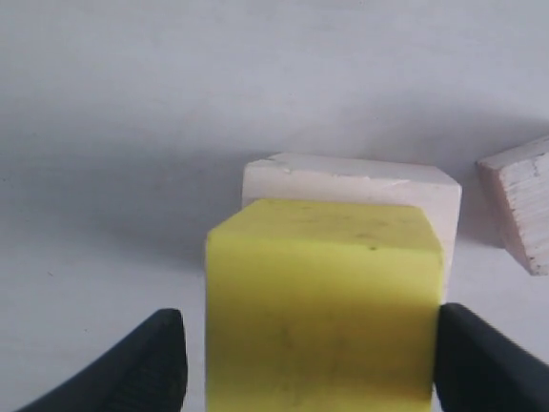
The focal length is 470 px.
Relative to the bright yellow cube located at <325, 291>, does the largest pale wood cube located at <547, 186> belong to the foreground or the background of the shot?
Options: the foreground | the background
the background
Dragging a cursor across the photo from the right edge to the left edge, which would it pass first, the largest pale wood cube located at <547, 186> or the bright yellow cube located at <325, 291>?
Options: the bright yellow cube | the largest pale wood cube
the largest pale wood cube
Which side of the bright yellow cube located at <325, 291>, right or left from the camera's view, is farther from the largest pale wood cube located at <547, 186> for a hand to reach in?
Options: left | right
left
